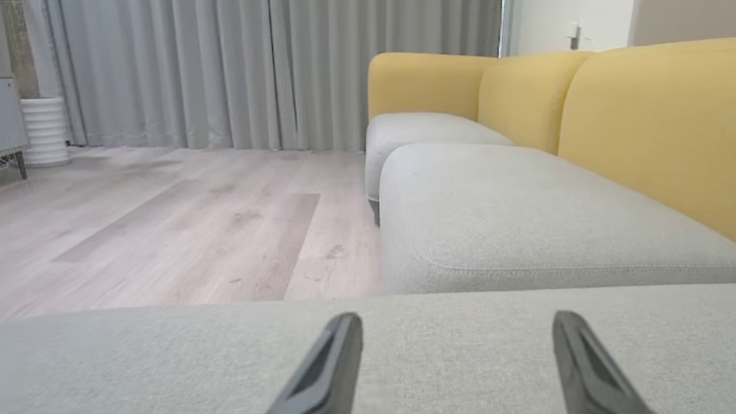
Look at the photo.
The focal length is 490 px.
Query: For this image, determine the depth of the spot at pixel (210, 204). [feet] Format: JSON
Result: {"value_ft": 7.4}
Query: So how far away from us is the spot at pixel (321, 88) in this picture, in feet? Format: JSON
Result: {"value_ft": 12.1}
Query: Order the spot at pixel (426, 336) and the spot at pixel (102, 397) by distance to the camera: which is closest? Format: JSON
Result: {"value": "spot at pixel (102, 397)"}
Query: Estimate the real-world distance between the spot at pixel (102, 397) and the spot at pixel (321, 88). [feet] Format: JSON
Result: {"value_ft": 11.5}
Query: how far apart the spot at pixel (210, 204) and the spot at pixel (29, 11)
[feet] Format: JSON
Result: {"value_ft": 7.1}
